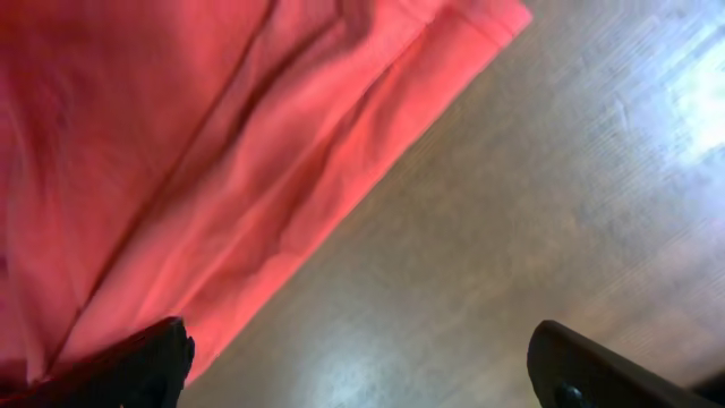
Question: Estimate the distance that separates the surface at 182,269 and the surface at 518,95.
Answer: 20.5 centimetres

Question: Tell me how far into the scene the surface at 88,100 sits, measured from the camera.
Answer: 19.5 centimetres

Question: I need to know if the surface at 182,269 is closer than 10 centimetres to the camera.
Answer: Nope

